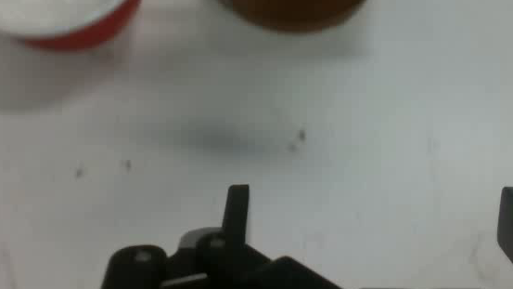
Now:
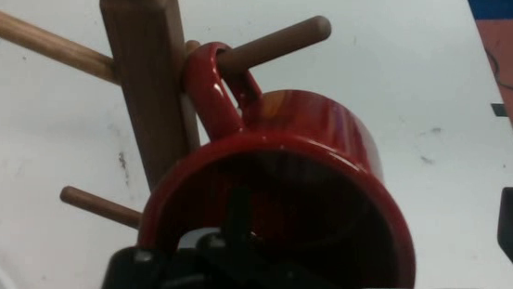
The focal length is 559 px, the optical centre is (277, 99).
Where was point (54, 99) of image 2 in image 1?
out of view
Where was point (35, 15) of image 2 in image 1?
out of view
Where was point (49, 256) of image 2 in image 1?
out of view
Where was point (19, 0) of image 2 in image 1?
out of view
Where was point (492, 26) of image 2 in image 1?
out of view
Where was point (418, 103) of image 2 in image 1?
out of view
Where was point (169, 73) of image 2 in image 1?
out of view
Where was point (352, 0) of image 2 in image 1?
out of view
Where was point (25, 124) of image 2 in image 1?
out of view
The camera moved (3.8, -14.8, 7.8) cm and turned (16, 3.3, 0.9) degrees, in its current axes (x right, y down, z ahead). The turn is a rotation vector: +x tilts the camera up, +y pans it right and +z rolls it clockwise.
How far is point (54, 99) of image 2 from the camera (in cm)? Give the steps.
In image 1: out of view, so can't triangulate
Estimated depth ≈ 59.6 cm
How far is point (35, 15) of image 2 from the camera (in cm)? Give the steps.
In image 1: out of view, so can't triangulate
Estimated depth ≈ 69.0 cm
